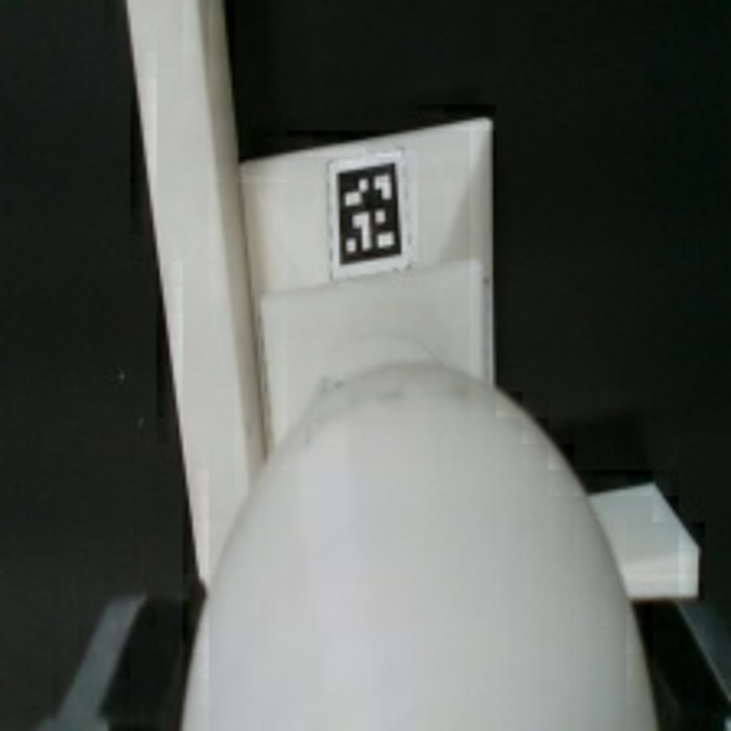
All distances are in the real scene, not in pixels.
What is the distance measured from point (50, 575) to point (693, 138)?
0.265 m

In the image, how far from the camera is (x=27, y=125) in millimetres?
182

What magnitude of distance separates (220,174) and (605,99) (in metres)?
0.133

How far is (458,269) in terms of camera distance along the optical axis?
13.0 cm

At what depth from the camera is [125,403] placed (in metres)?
0.199

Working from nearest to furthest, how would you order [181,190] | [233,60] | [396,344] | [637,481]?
[396,344]
[181,190]
[233,60]
[637,481]

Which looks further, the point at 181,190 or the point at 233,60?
the point at 233,60

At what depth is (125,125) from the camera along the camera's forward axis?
0.182 meters

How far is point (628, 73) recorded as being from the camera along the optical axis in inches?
7.15

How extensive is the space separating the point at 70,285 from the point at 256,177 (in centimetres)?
7.5

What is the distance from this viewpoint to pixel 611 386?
201mm

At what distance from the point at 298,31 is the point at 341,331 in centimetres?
7.6

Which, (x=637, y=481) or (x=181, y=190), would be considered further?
(x=637, y=481)

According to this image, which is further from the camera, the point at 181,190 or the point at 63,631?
the point at 63,631

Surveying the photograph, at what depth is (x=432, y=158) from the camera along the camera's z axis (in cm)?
17.5

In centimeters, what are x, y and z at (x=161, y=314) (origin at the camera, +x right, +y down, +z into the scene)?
(-7.9, -0.9, 19.4)

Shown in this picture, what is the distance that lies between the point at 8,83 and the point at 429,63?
0.147 meters

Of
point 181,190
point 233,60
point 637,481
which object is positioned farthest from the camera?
point 637,481

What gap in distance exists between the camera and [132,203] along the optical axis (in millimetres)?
187

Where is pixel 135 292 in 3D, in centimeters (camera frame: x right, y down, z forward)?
(-8.7, -1.4, 19.2)

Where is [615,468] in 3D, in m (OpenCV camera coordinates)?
(0.097, 0.024, 0.206)

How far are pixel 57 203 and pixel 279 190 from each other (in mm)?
82

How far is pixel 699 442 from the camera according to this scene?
0.672ft
